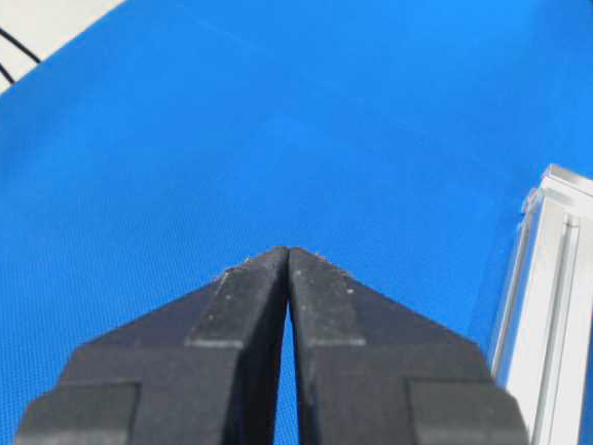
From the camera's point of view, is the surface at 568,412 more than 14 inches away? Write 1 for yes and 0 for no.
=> 0
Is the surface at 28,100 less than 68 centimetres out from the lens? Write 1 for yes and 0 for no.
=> 1
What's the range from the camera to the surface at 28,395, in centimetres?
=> Looks like 22.6 centimetres.
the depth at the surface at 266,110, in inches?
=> Depth: 13.0 inches.
